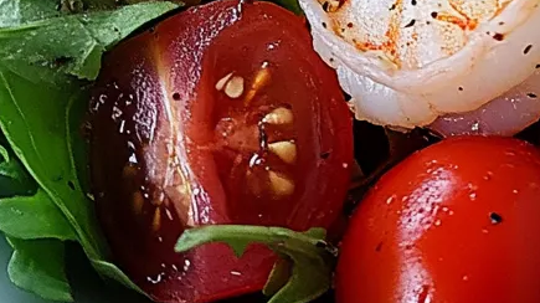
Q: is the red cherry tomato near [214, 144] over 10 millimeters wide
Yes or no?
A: yes
